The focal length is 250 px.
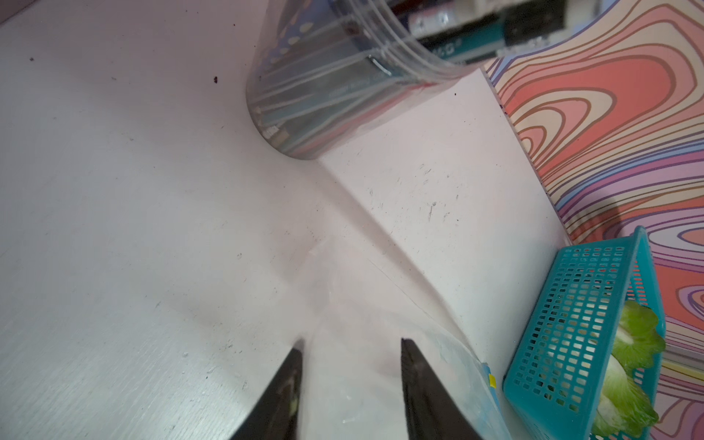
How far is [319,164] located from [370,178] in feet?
0.182

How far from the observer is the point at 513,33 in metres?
0.069

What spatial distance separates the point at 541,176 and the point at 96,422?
62.6 centimetres

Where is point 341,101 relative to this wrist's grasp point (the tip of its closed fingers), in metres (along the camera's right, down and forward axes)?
(-0.006, -0.104, 0.027)

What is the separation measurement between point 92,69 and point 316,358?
0.240 m

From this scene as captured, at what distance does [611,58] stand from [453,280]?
31.6 cm

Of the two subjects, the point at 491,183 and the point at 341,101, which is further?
the point at 491,183

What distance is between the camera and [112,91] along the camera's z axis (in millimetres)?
149

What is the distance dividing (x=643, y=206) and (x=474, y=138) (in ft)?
1.122

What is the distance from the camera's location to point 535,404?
31.5 centimetres

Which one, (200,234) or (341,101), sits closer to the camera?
(341,101)

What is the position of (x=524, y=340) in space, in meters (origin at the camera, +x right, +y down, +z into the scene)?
(0.266, 0.181, 0.382)

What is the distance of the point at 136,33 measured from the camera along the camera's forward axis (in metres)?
0.155

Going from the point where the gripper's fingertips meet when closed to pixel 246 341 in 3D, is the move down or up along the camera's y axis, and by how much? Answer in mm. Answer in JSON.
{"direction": "down", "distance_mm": 38}

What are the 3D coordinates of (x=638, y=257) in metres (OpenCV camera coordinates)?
(0.473, 0.064, 0.407)

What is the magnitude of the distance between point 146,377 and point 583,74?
1.761ft

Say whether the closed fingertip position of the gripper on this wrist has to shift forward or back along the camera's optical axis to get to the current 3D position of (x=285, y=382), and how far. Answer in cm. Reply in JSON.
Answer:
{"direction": "back", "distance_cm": 2.4}

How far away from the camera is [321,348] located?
215 millimetres

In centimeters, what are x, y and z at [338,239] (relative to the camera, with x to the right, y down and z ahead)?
(-1.3, 2.0, 22.7)

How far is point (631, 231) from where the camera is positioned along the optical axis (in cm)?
45.8

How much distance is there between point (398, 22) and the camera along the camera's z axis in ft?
0.233

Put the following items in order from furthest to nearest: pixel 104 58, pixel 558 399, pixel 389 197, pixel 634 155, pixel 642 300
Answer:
pixel 642 300 > pixel 634 155 > pixel 558 399 > pixel 389 197 > pixel 104 58

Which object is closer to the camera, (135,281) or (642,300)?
(135,281)

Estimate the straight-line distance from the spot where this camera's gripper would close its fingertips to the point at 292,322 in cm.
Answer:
12.4

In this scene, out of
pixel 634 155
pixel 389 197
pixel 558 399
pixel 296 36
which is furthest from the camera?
pixel 634 155

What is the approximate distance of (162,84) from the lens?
0.529 ft

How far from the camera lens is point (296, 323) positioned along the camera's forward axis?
0.206 metres
